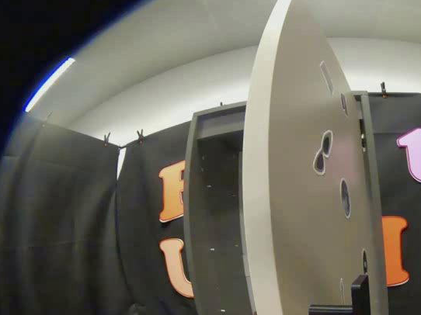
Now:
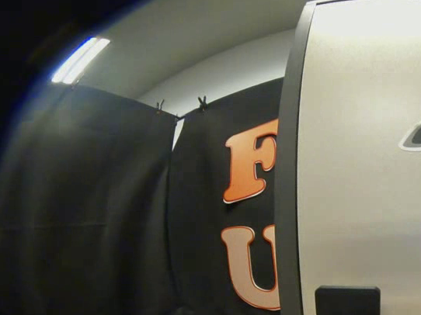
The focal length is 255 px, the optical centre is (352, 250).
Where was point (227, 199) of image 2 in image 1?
[162, 218]
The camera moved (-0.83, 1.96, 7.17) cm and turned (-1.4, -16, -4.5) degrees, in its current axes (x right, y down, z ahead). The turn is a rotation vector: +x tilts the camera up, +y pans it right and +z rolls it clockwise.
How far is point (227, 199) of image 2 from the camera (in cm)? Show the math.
Match in image 1: (162, 218)
Lens distortion: too large to triangulate
Depth by eye ≈ 72.0 cm
